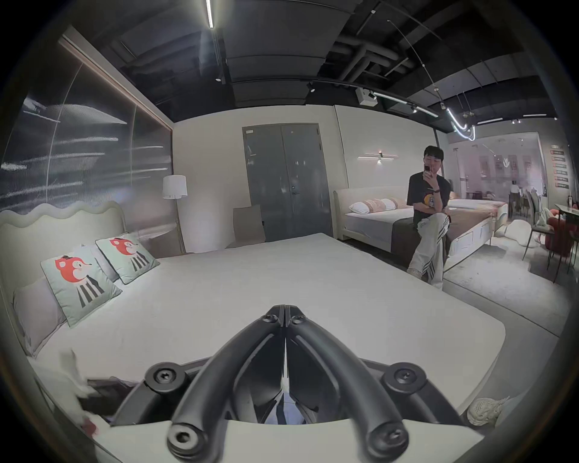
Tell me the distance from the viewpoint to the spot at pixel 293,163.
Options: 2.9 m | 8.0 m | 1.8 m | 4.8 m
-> 2.9 m
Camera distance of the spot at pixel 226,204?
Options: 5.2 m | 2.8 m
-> 2.8 m
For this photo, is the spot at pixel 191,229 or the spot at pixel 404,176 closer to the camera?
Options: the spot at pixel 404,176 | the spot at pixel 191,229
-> the spot at pixel 191,229
